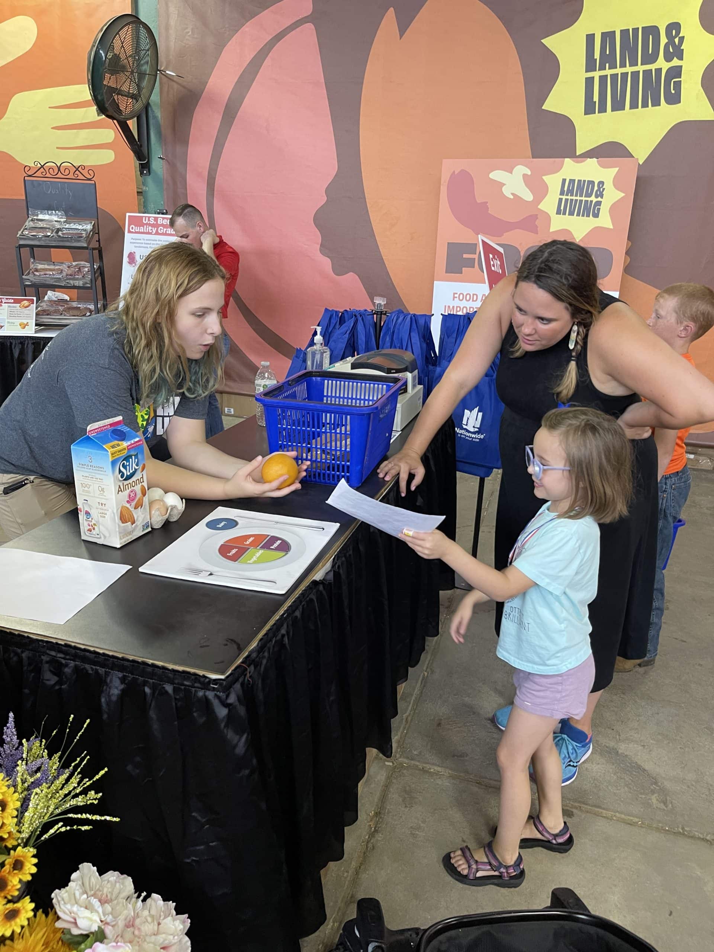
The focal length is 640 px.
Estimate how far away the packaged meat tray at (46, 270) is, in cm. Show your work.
Endpoints: (26, 274), (71, 262)
Real size ≈ 34.0 cm
Size in pixels = √((71 - 26)² + (274 - 262)²) = 47 px
Depth = focal length × real size / size in pixels = 640 × 34.0 / 47 = 463.0 cm
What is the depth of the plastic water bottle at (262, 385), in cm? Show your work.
Endpoints: (272, 370), (257, 423)
Real size ≈ 22.6 cm
Size in pixels = √((272 - 257)² + (423 - 370)²) = 55 px
Depth = focal length × real size / size in pixels = 640 × 22.6 / 55 = 263.0 cm
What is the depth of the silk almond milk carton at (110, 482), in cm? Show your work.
Endpoints: (105, 419), (119, 548)
Real size ≈ 26.2 cm
Size in pixels = √((119 - 105)² + (548 - 419)²) = 130 px
Depth = focal length × real size / size in pixels = 640 × 26.2 / 130 = 129.0 cm
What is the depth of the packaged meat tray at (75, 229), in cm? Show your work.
Endpoints: (56, 230), (94, 232)
Real size ≈ 26.9 cm
Size in pixels = √((94 - 56)² + (232 - 230)²) = 38 px
Depth = focal length × real size / size in pixels = 640 × 26.9 / 38 = 453.1 cm
